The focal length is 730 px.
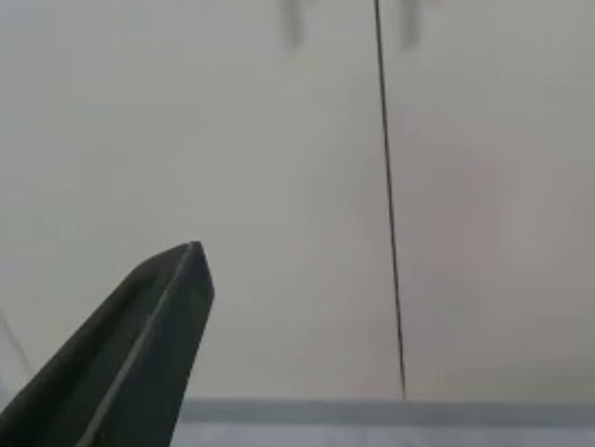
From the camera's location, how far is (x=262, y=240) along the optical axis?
0.697 meters

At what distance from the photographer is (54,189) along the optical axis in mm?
700

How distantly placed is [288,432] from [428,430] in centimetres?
18.7

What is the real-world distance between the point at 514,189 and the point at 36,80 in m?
0.400

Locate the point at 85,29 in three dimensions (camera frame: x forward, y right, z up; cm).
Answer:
(59.0, -15.4, 14.3)

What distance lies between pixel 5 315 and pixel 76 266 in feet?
0.415

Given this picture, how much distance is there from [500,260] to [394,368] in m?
0.202

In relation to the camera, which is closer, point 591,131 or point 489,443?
point 591,131

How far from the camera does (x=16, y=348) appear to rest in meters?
0.864

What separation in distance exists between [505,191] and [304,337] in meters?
0.286

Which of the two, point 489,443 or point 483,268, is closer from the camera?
point 483,268

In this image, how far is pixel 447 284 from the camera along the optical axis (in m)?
0.696

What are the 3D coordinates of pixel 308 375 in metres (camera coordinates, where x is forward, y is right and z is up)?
(0.820, 0.015, -0.174)

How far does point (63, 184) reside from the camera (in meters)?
0.694

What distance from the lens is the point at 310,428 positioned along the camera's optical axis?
3.143 ft

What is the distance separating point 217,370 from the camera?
83.9 cm

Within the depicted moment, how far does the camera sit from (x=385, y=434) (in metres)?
0.925

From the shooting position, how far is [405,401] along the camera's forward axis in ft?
2.713

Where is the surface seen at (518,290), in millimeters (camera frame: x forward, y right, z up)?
(684, 219, -66)

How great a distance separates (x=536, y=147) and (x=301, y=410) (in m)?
0.514

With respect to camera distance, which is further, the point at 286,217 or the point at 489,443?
the point at 489,443
